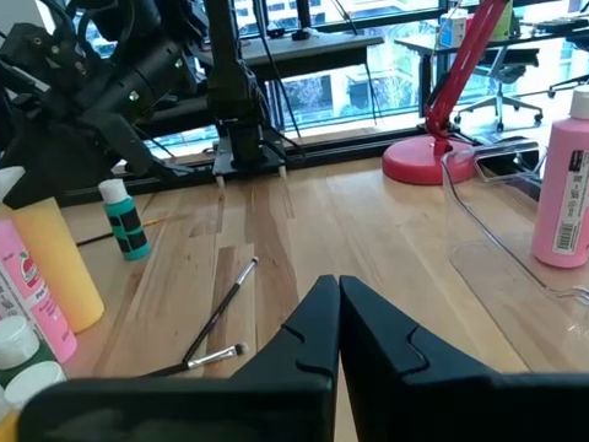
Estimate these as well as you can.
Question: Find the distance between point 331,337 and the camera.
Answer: Approx. 6.9 centimeters

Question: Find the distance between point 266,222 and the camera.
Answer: Approx. 54.3 centimeters

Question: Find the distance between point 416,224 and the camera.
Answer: Approx. 48.7 centimeters

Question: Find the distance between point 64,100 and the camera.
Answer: Approx. 33.5 centimeters

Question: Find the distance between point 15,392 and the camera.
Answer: Approx. 20.8 centimeters

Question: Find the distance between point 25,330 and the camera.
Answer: Approx. 25.3 centimeters

